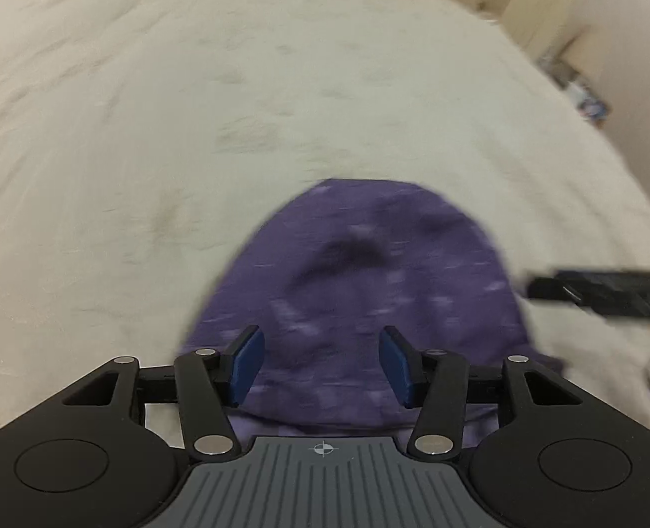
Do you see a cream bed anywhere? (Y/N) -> Y.
